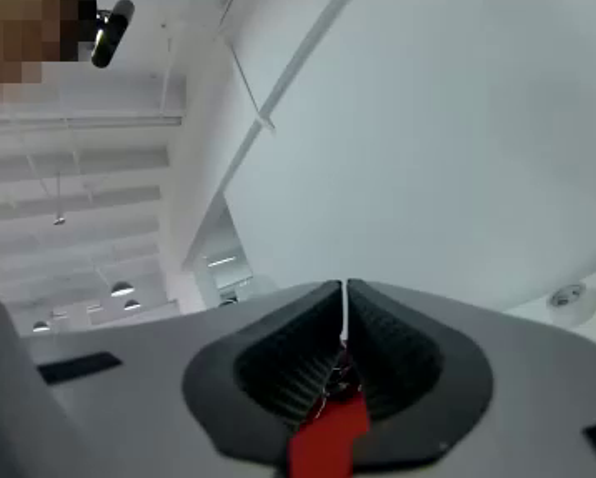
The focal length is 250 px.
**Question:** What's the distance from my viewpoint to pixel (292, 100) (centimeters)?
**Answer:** It's roughly 126.9cm from the lens.

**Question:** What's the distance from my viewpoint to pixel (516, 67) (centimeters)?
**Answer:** I'd estimate 45.0cm.

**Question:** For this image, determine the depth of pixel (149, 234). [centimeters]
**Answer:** 552.9cm.

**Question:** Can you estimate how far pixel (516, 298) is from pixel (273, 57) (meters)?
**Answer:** Around 1.634m.

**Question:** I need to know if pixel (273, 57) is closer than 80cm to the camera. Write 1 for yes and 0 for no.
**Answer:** 0

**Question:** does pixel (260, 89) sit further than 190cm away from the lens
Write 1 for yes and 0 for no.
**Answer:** 0

